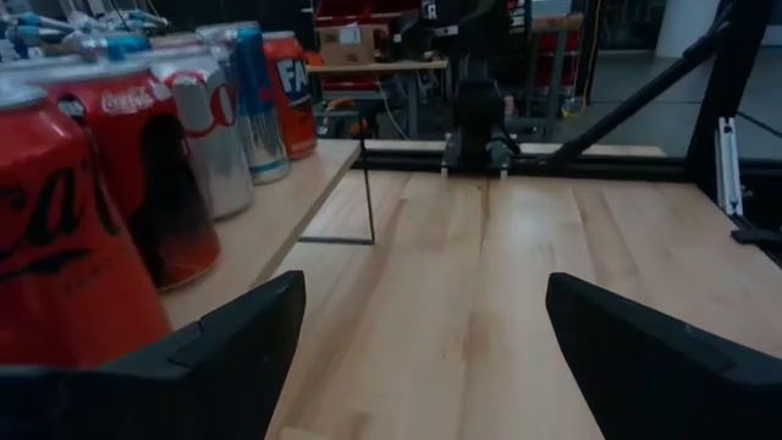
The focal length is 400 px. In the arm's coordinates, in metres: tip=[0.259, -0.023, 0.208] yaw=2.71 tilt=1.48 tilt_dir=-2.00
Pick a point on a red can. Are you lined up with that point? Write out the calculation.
Red can: pixel (113, 97)
Where the gripper would land if lowered straight down: below the picture
Offset right in the picture ~ -0.140 m
Offset up in the picture ~ 0.099 m
Picture right, in the arm's axes = (cos(yaw), sin(yaw)) = (cos(2.71), sin(2.71)) = (-0.908, 0.418)
Picture up, in the arm's axes = (-sin(yaw), cos(yaw)) = (-0.418, -0.908)
Move = offset right * picture right + offset up * picture up = -0.140 * (-0.908, 0.418) + 0.099 * (-0.418, -0.908) = (0.086, -0.148) m
Target = tip + move = (0.259, -0.023) + (0.086, -0.148) = (0.345, -0.171) m
Length of the move = sqrt(0.086**2 + (-0.148)**2) = 0.171 m
Lined up (within 0.02 m)? 0.171 >= 0.02, so no
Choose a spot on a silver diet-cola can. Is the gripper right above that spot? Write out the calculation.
Silver diet-cola can: pixel (186, 69)
Where the gripper would land if lowered straight down: below the picture
Offset right in the picture ~ -0.147 m
Offset up in the picture ~ 0.187 m
Picture right, in the arm's axes = (cos(yaw), sin(yaw)) = (cos(2.71), sin(2.71)) = (-0.908, 0.418)
Picture up, in the arm's axes = (-sin(yaw), cos(yaw)) = (-0.418, -0.908)
Move = offset right * picture right + offset up * picture up = -0.147 * (-0.908, 0.418) + 0.187 * (-0.418, -0.908) = (0.055, -0.231) m
Target = tip + move = (0.259, -0.023) + (0.055, -0.231) = (0.314, -0.254) m
Length of the move = sqrt(0.055**2 + (-0.231)**2) = 0.237 m
Lined up (within 0.02 m)? 0.237 >= 0.02, so no
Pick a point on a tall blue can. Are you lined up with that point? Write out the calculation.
Tall blue can: pixel (235, 38)
Where the gripper would land if lowered straight down: below the picture
Offset right in the picture ~ -0.137 m
Offset up in the picture ~ 0.263 m
Picture right, in the arm's axes = (cos(yaw), sin(yaw)) = (cos(2.71), sin(2.71)) = (-0.908, 0.418)
Picture up, in the arm's axes = (-sin(yaw), cos(yaw)) = (-0.418, -0.908)
Move = offset right * picture right + offset up * picture up = -0.137 * (-0.908, 0.418) + 0.263 * (-0.418, -0.908) = (0.014, -0.296) m
Target = tip + move = (0.259, -0.023) + (0.014, -0.296) = (0.273, -0.319) m
Length of the move = sqrt(0.014**2 + (-0.296)**2) = 0.296 m
Lined up (within 0.02 m)? 0.296 >= 0.02, so no
